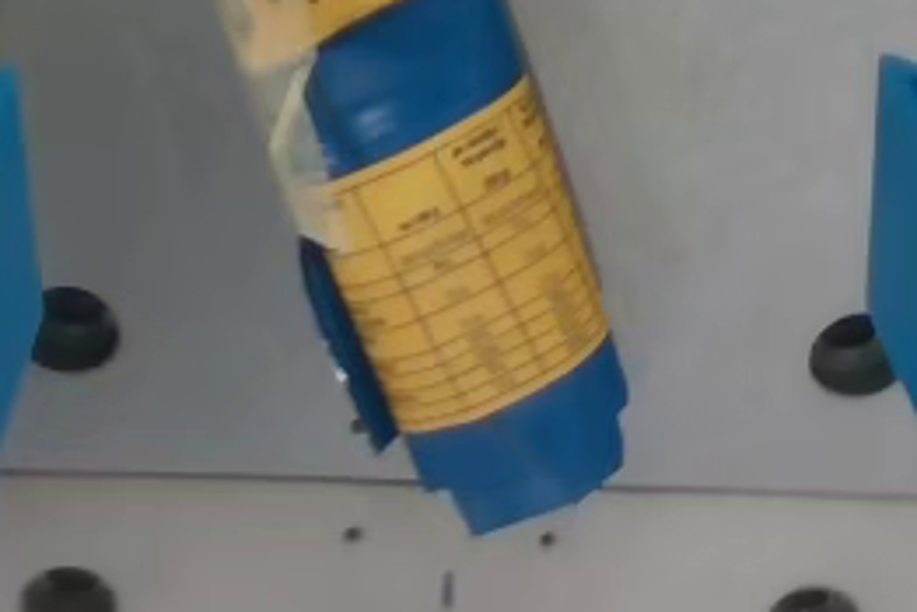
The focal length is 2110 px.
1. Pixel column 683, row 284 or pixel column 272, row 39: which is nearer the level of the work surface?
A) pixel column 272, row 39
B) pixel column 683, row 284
B)
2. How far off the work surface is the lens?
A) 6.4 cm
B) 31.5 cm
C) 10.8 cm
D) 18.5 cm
B)
